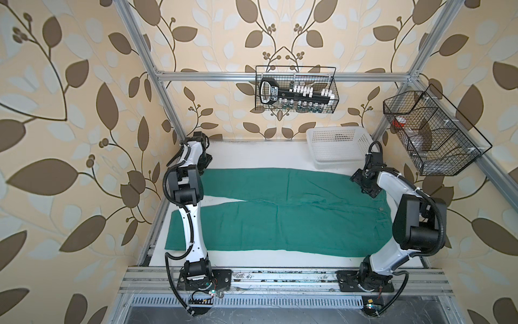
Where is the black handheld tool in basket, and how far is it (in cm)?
(270, 91), 86.1 cm
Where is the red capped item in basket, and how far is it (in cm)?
(398, 122), 82.6 cm
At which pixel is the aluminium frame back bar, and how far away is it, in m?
(245, 76), 0.919 m
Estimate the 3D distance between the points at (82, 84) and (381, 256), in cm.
104.0
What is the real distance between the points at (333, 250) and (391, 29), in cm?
92.8
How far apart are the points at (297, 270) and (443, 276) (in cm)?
57.0
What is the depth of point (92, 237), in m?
0.63
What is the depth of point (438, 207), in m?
0.48
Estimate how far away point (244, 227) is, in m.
0.89
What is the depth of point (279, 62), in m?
0.90
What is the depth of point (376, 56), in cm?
87.6
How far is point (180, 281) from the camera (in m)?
0.75
